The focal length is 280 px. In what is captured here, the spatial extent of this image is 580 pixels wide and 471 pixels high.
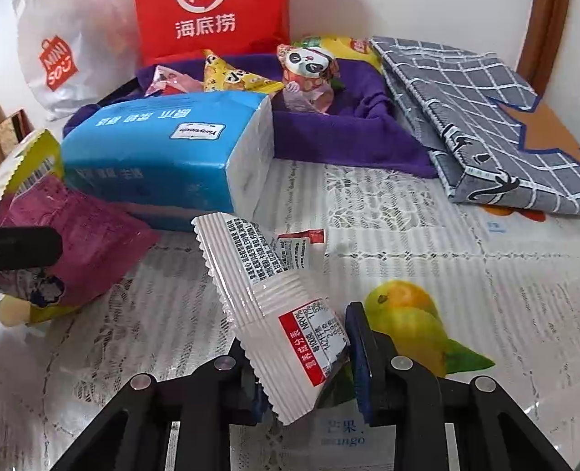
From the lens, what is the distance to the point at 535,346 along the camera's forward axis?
4.01 inches

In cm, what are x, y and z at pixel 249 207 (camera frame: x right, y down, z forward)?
(-2.3, -1.7, 16.2)

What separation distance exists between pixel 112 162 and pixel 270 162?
4.46 inches

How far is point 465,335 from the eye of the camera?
0.377ft

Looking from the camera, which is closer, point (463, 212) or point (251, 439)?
point (251, 439)

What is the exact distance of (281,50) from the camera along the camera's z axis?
0.737 feet

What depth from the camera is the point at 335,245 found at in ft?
0.513

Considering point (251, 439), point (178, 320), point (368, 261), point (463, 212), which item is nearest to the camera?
point (251, 439)

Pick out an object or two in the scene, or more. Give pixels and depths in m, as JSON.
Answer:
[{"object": "folded grey checked cloth", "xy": [489, 121], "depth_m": 0.237}, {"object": "fruit-print tablecloth", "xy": [535, 293], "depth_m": 0.125}, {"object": "white snack packet", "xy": [271, 298], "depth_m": 0.083}]

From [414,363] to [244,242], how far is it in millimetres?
66

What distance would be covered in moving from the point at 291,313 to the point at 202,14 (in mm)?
415

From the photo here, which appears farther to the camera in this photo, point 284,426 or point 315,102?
point 315,102

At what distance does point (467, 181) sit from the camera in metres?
0.156

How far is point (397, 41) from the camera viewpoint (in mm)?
337

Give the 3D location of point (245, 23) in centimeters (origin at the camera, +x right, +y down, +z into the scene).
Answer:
(-6.8, -28.9, 30.0)

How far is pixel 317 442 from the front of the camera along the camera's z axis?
86 millimetres

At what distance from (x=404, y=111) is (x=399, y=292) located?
0.717ft

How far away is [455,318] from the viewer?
0.122 meters
